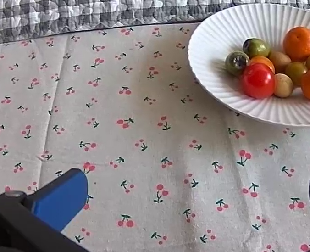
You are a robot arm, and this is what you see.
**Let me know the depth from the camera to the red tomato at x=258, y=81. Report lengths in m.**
Around 0.333 meters.

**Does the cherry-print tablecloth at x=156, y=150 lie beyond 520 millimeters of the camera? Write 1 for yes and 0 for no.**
0

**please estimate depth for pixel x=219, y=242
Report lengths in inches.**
I'd estimate 10.7 inches.

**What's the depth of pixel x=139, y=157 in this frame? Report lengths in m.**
Estimated at 0.338 meters.

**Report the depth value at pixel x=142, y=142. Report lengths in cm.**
Roughly 34.9 centimeters.

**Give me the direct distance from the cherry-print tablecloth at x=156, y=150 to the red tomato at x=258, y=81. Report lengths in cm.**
Roughly 12.5 centimeters in a straight line.

